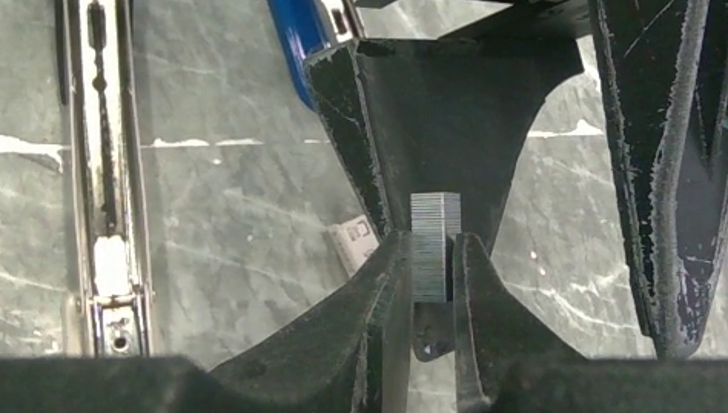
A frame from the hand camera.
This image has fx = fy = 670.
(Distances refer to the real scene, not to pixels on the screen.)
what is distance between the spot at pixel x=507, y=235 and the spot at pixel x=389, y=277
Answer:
26.1 cm
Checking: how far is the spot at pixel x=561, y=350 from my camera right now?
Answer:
8.2 cm
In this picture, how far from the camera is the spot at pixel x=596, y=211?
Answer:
39.4 cm
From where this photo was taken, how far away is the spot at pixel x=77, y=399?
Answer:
3.5 cm
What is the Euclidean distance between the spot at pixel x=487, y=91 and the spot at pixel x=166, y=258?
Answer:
16.7 cm
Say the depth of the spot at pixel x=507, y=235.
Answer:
36.3 cm
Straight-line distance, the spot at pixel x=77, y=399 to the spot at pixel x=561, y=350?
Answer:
6.1 cm
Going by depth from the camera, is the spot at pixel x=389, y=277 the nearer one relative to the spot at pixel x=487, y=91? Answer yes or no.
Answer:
Yes
